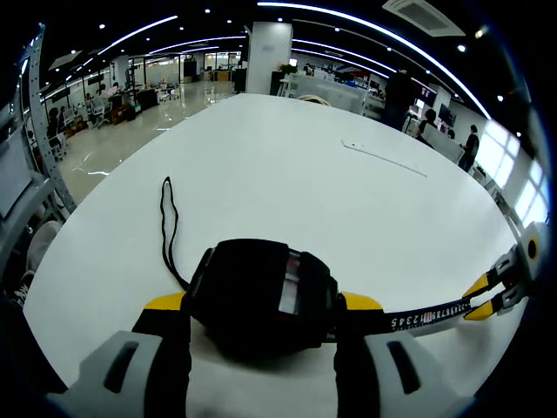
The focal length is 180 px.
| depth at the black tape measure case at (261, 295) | 2.7 inches |
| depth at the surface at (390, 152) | 17.8 inches |
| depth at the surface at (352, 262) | 6.9 inches |
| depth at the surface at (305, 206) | 9.0 inches |
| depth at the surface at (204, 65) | 179.6 inches |
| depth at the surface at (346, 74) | 159.4 inches |
